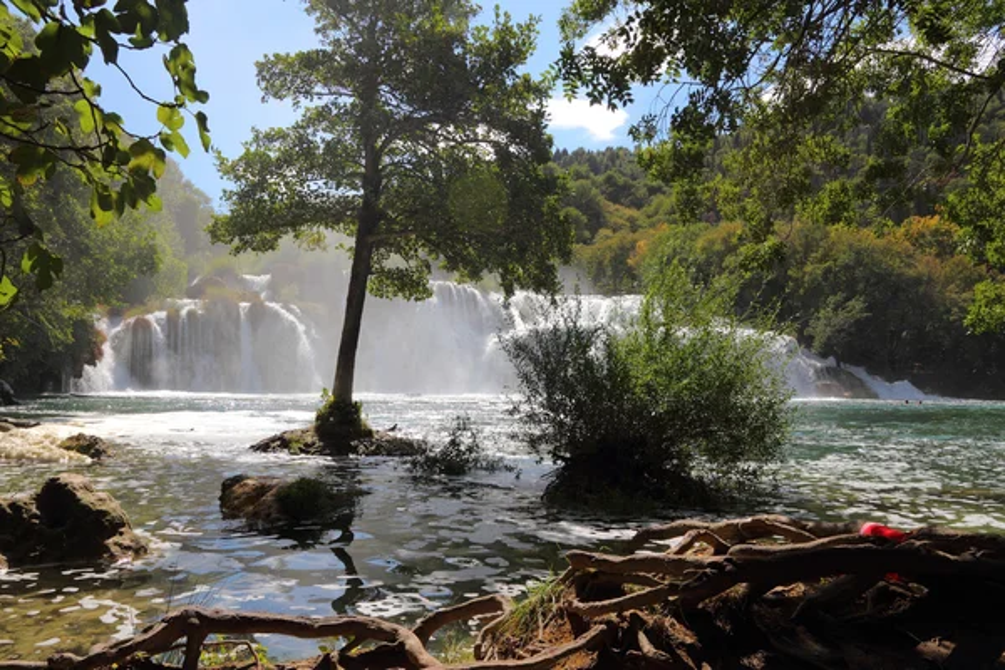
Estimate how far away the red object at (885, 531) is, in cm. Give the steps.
Edges: (859, 527), (906, 535)
Actual span ≈ 18.6 cm
Span in pixels = sqrt((906 - 859)^2 + (535 - 527)^2) = 48 px
Focal length ≈ 700 px
Depth = focal length * actual span / span in pixels = 700 * 18.6 / 48 = 271.3 cm
